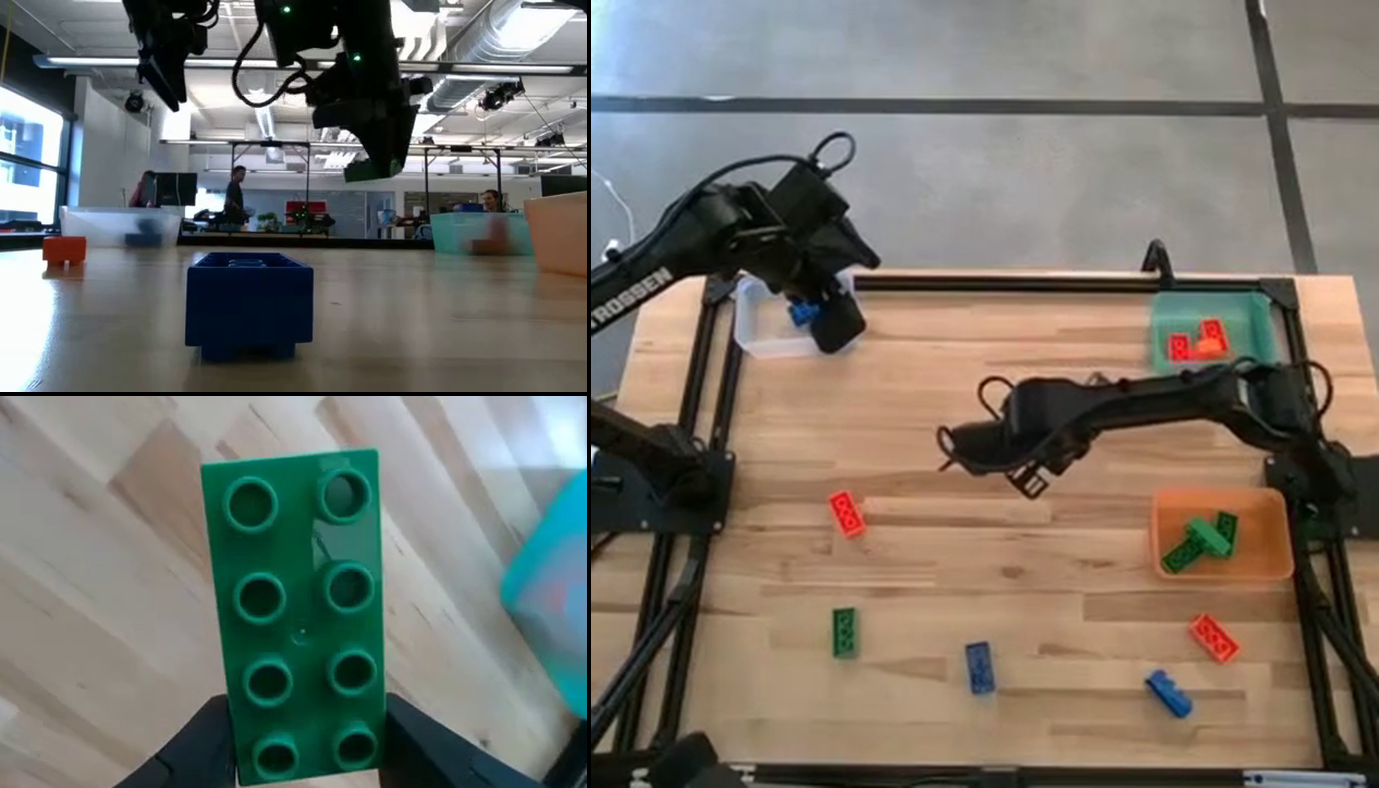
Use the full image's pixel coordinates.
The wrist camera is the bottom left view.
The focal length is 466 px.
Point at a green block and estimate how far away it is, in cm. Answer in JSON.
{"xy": [290, 605], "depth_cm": 8.2}
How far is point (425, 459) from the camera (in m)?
0.25
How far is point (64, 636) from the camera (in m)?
0.18
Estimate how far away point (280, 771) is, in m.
0.09
